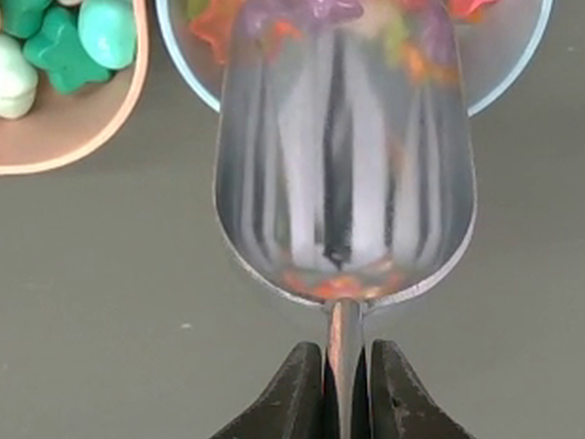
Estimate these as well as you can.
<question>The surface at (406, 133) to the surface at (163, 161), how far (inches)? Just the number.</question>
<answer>5.9</answer>
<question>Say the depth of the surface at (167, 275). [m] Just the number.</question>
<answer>0.281</answer>
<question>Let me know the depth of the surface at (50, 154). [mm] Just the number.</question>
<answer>206</answer>
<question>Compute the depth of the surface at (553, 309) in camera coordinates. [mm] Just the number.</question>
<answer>313</answer>
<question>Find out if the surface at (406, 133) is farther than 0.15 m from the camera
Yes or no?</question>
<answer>No.</answer>
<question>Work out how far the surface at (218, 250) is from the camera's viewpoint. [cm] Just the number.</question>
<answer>27.8</answer>
